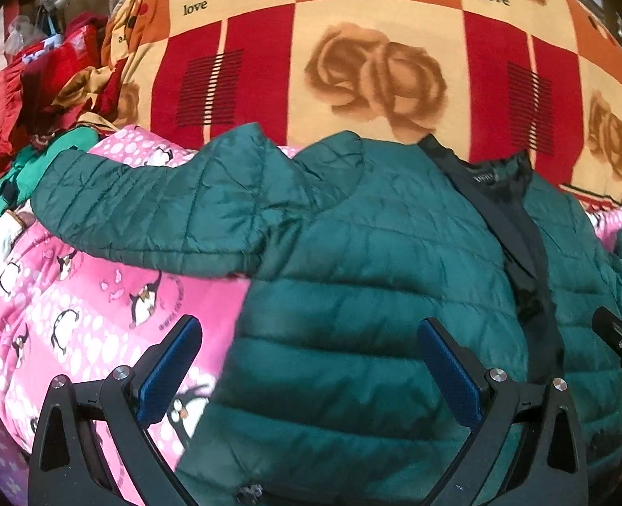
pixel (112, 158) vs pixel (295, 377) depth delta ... 163 millimeters
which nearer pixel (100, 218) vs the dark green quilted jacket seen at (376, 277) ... The dark green quilted jacket seen at (376, 277)
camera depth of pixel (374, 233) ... 191 millimeters
